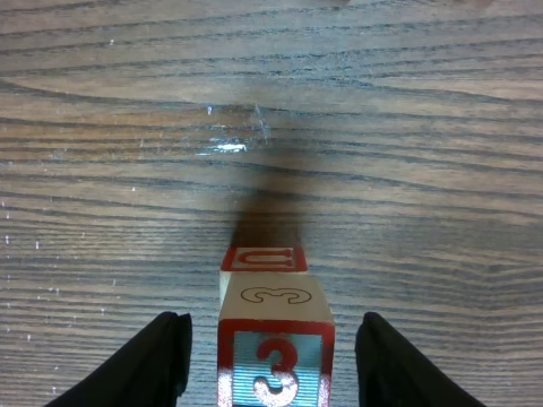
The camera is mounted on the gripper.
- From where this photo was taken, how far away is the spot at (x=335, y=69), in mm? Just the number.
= 139
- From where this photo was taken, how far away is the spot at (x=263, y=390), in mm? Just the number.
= 86
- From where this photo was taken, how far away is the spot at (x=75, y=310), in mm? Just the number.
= 155
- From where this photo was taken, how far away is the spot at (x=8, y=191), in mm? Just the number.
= 146
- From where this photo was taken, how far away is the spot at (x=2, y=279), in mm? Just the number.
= 153
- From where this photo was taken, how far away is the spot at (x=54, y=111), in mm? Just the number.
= 141
